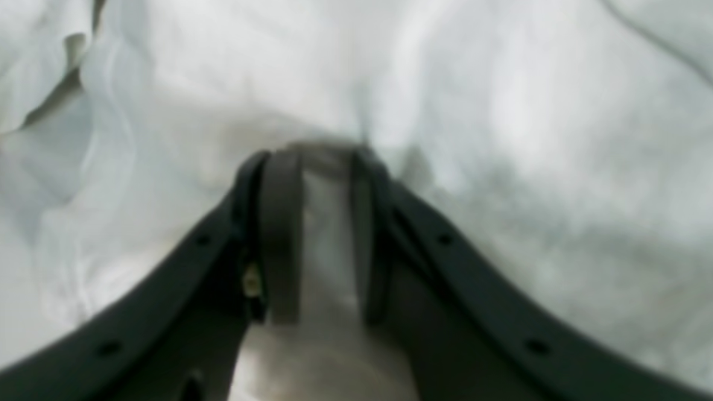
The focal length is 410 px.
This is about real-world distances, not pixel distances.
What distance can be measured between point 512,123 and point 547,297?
0.146 ft

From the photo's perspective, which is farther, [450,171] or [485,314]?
[450,171]

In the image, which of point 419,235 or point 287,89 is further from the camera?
point 287,89

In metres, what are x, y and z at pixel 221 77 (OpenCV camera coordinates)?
(-0.040, -0.036, 0.119)

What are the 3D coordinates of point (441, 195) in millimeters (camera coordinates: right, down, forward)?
(23, -1, 113)

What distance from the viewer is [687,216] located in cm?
10.0

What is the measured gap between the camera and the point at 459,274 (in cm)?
7.4

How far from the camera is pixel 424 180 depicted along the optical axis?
0.11 metres

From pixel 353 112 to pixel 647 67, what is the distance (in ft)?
0.23

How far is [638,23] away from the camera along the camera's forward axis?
10.2cm

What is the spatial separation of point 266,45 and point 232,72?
0.01 m

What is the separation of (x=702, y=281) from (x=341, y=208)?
8.6cm

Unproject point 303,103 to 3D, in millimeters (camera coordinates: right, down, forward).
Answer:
(-15, -28, 116)

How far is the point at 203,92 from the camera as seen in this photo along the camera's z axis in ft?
0.39

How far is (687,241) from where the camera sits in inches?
3.92

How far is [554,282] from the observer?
4.16 inches

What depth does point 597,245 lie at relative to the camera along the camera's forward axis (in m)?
0.10

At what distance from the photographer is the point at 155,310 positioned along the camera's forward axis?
0.205 feet

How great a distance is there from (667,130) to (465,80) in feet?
0.16

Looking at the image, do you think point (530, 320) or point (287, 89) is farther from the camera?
point (287, 89)

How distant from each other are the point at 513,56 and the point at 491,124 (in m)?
0.02
